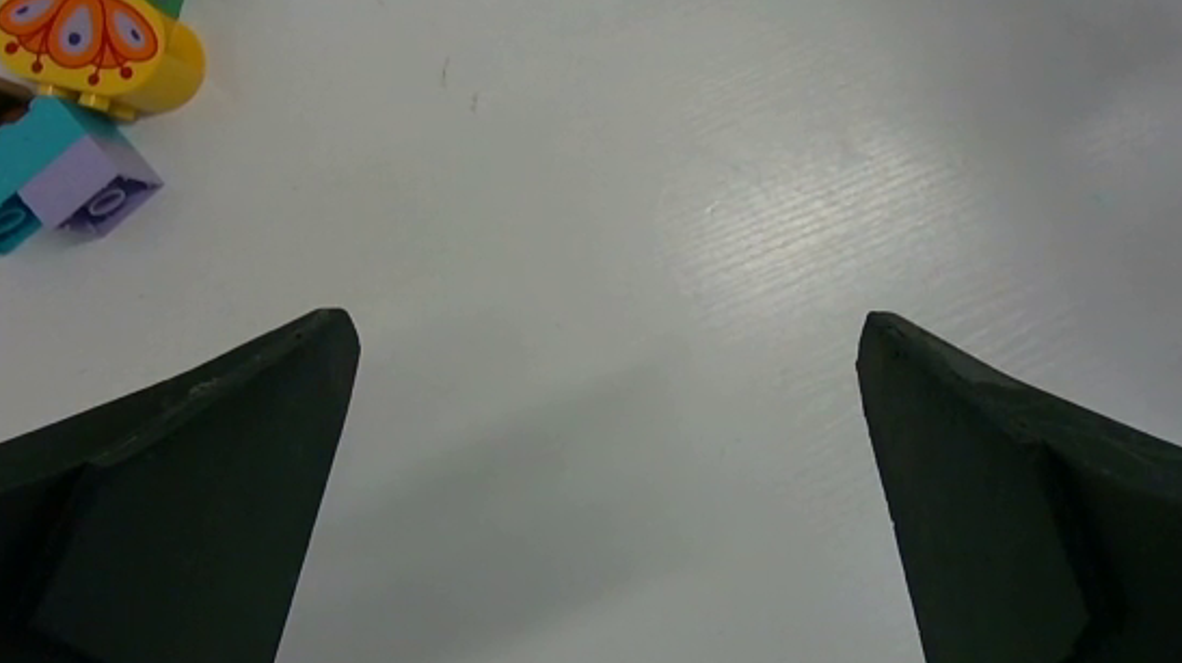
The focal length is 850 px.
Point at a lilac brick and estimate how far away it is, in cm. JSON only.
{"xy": [98, 182], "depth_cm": 29.6}
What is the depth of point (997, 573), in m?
0.093
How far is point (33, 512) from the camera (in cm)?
7.2
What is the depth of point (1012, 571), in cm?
9.0
